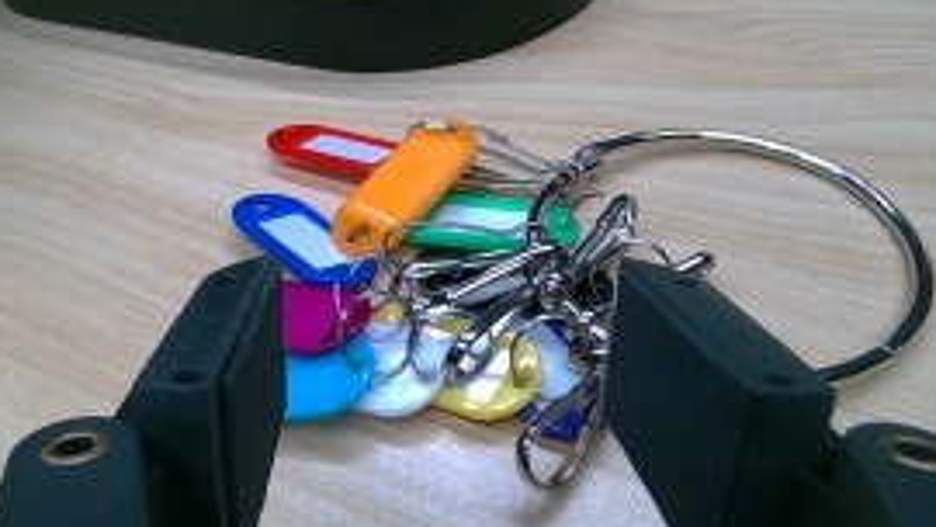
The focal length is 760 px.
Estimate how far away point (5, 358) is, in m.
0.186
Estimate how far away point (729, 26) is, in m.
0.242
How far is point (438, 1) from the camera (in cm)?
23.3
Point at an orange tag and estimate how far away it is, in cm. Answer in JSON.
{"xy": [431, 157], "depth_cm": 19.4}
